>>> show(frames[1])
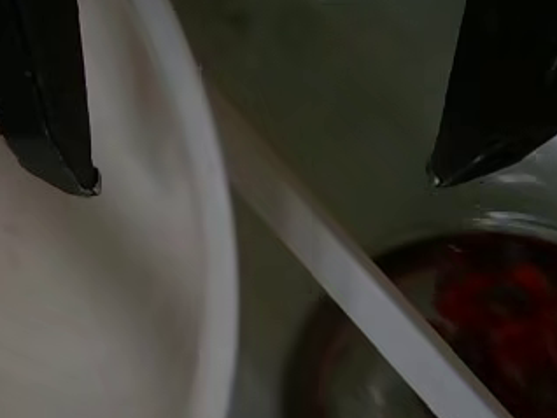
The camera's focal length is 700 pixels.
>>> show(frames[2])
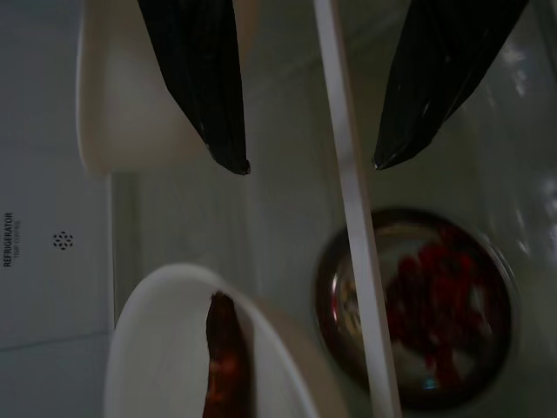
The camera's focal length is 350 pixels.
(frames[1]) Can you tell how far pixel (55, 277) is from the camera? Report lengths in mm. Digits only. 150
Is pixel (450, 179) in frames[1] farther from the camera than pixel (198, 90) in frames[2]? Yes.
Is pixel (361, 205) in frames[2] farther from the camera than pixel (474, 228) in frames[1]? No.
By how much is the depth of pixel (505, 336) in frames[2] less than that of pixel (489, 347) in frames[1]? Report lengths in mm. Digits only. 74
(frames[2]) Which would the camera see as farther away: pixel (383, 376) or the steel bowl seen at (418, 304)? steel bowl seen at (418, 304)
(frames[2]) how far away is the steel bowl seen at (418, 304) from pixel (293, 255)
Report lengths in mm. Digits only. 191
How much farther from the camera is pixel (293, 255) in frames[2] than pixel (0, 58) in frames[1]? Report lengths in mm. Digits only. 405
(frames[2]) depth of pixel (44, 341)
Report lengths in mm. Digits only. 293
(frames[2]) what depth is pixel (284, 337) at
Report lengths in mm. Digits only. 124
